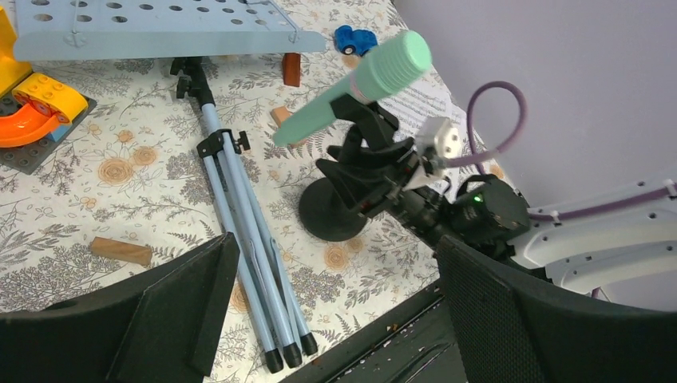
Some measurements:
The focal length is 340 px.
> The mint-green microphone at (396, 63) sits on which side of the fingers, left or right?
right
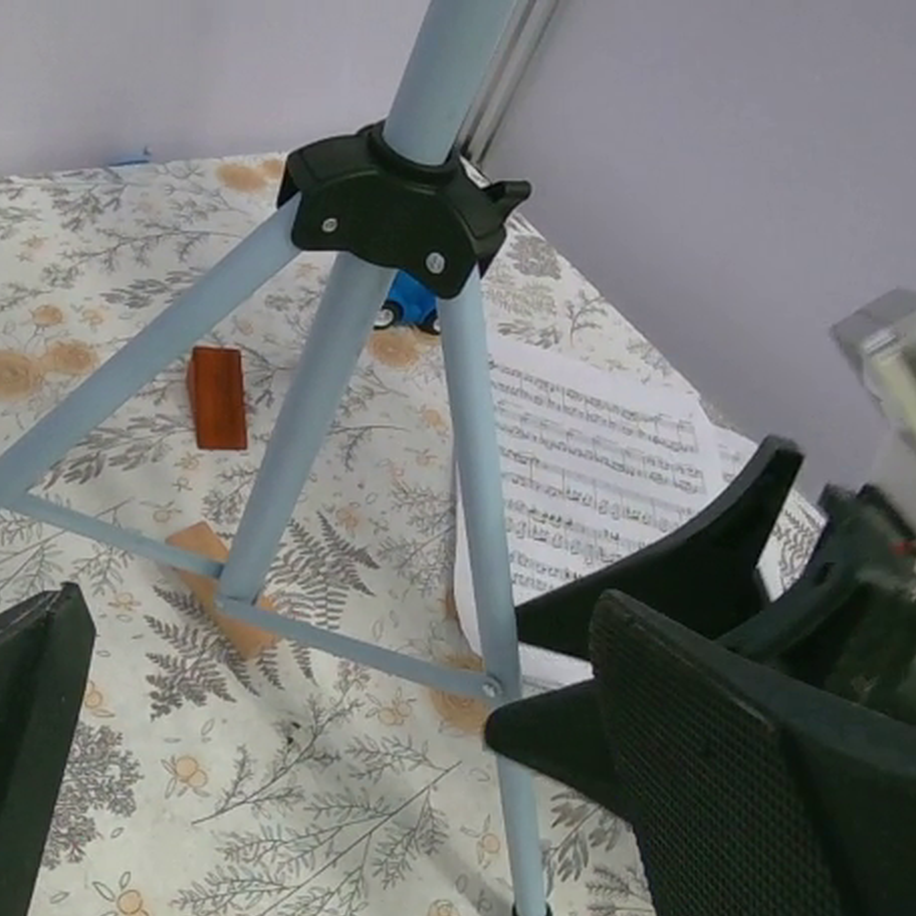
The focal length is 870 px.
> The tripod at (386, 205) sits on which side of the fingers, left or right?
right
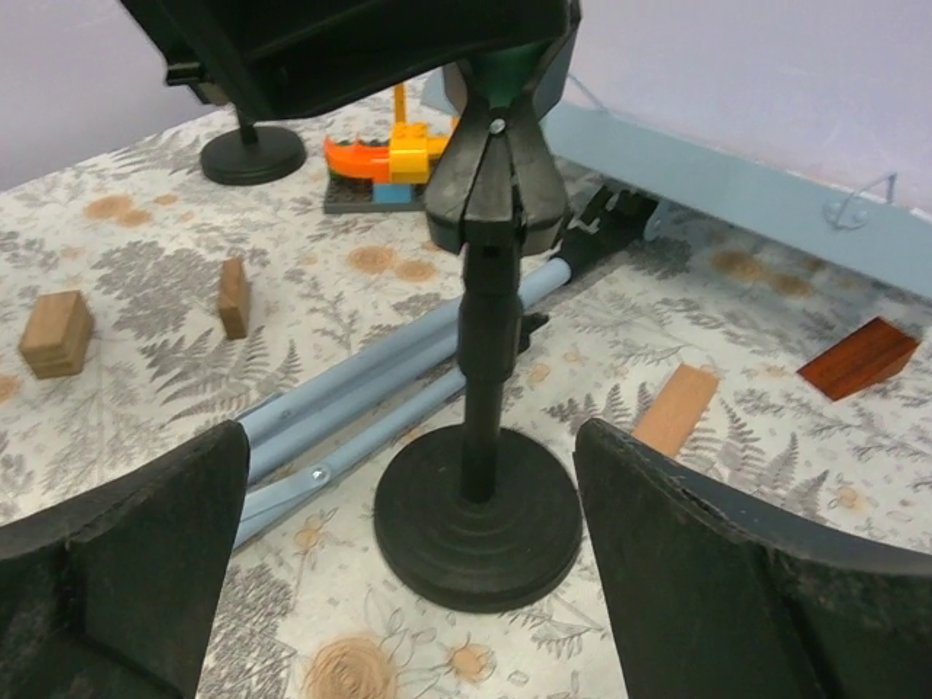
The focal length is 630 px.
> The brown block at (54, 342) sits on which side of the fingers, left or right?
left
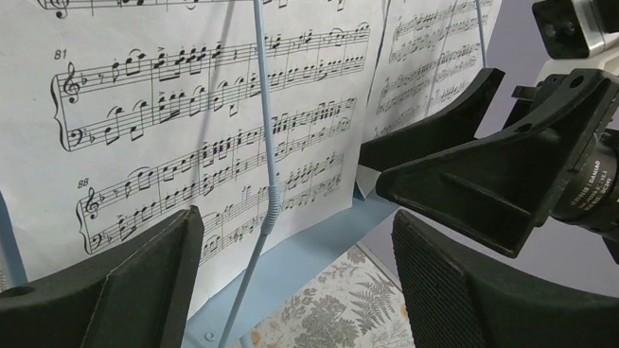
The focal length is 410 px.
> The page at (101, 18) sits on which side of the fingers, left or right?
left
